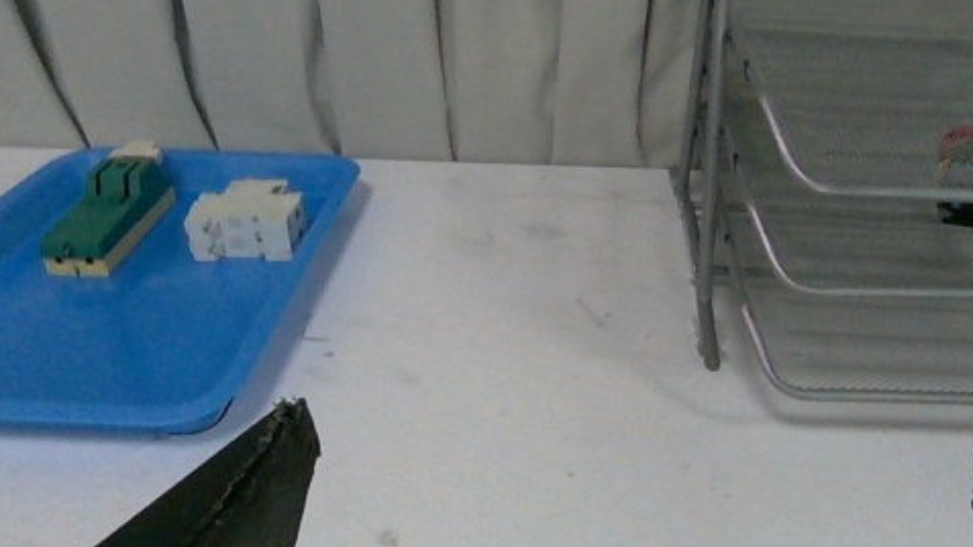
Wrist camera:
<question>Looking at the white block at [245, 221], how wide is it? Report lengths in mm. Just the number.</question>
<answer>87</answer>
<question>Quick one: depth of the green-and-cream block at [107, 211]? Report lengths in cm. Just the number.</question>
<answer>62.0</answer>
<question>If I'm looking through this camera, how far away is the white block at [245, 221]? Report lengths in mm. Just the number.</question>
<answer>604</answer>
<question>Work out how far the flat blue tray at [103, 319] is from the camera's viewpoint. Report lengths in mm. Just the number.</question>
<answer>545</answer>
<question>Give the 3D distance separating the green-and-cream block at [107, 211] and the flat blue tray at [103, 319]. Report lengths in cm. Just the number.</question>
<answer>11.4</answer>
